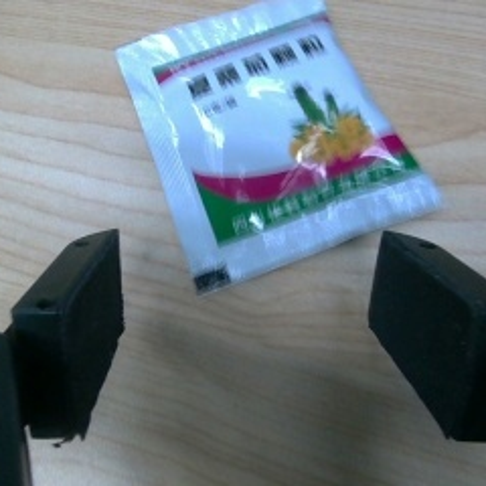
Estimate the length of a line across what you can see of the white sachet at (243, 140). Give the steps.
Physical size ≈ 6.8 cm
Edge pixels: (159, 170), (371, 97)
Size in pixels = √((371 − 159)² + (170 − 97)²) = 224 px
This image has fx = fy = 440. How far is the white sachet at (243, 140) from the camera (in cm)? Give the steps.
Depth = focal length × physical size / size in pixels = 440 × 6.8 / 224 = 13.4 cm
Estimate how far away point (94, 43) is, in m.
0.153
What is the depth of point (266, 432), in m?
0.104
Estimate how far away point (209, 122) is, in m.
0.132
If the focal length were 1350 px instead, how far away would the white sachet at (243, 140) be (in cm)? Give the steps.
Depth = focal length × physical size / size in pixels = 1350 × 6.8 / 224 = 41.0 cm
